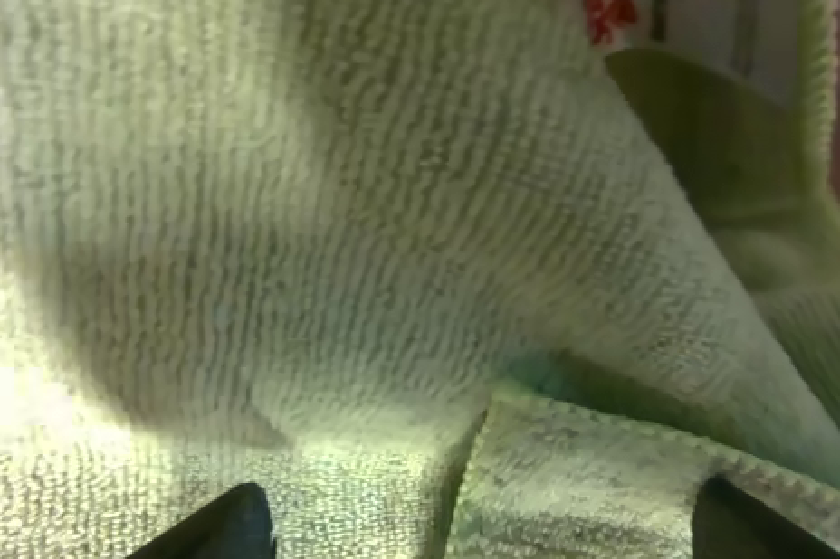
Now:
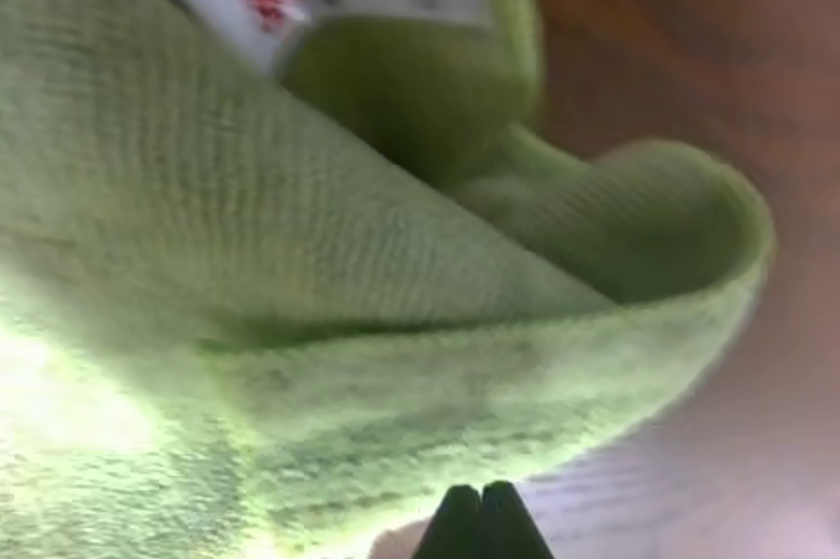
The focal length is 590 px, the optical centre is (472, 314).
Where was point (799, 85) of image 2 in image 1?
out of view
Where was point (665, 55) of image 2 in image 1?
out of view
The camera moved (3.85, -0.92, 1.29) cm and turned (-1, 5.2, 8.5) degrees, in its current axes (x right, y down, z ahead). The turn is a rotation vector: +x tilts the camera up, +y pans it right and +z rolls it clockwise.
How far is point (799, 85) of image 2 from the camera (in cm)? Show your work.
In image 1: out of view, so can't triangulate
Depth by eye ~ 22.7 cm
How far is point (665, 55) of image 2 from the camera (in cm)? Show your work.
In image 1: out of view, so can't triangulate
Depth by eye ~ 17.6 cm
